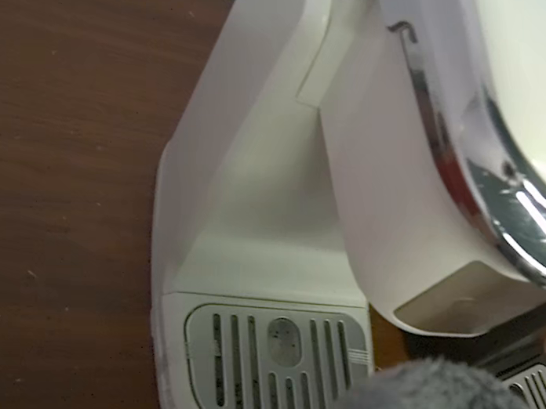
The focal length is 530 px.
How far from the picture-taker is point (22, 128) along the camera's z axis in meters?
0.336

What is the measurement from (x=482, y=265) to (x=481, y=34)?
0.056 meters

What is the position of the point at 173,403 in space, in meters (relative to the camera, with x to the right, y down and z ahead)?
(-0.043, 0.088, 0.268)

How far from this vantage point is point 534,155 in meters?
0.118

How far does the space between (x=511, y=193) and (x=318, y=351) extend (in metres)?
0.209

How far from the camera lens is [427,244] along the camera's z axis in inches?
5.39

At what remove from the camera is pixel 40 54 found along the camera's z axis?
14.34 inches

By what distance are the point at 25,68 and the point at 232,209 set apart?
0.549 ft

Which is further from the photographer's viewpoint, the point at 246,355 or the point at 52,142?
the point at 52,142

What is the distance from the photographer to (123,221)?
0.330 metres

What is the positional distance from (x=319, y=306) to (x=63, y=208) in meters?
0.139

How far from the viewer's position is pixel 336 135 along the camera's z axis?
0.596 feet

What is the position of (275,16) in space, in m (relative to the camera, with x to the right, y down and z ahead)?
(0.004, -0.062, 0.203)

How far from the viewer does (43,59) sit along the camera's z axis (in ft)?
1.194

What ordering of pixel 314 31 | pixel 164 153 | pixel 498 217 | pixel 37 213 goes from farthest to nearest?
pixel 164 153, pixel 37 213, pixel 314 31, pixel 498 217

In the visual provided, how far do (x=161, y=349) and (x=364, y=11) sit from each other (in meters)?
0.187

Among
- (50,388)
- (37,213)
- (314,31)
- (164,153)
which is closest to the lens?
(314,31)

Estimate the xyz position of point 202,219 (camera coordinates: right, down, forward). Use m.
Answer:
(-0.028, 0.008, 0.261)

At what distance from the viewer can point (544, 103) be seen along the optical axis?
0.403 ft

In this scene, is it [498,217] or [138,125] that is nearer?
[498,217]

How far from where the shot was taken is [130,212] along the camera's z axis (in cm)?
33.3

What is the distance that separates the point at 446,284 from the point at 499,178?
36 millimetres

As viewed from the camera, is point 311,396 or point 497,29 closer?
point 497,29
